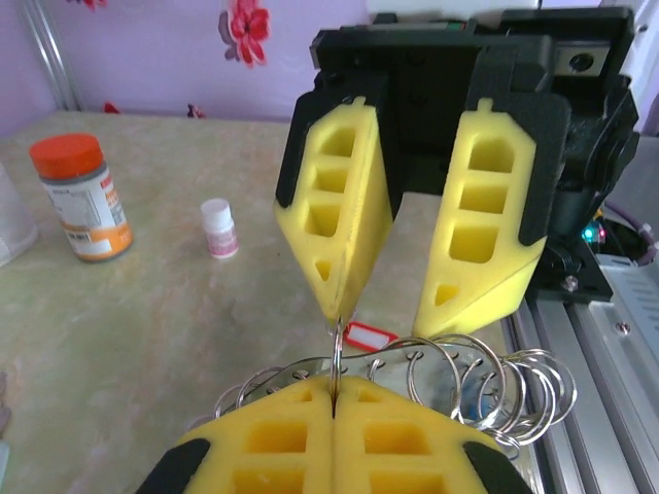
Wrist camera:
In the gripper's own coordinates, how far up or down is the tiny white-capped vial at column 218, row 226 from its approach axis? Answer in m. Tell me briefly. Go 0.091 metres down.
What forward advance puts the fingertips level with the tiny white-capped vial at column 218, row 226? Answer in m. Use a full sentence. Measured along the approach axis, the fingertips are short of the tiny white-capped vial at column 218, row 226 by 0.259 metres.
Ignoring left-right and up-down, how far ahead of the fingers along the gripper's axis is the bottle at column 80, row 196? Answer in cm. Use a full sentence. The along-axis distance from the fingertips to the bottle at column 80, row 196 works out to 24.5 centimetres.
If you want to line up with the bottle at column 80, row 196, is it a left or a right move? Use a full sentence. In the photo, the bottle at column 80, row 196 is found to the left of the gripper.
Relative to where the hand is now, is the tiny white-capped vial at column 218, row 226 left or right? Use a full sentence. To reach the tiny white-capped vial at column 218, row 226, the hand has to go left.
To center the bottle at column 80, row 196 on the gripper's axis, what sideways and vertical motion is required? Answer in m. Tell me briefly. Go 0.217 metres left and 0.056 metres down.
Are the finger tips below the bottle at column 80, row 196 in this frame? Yes.
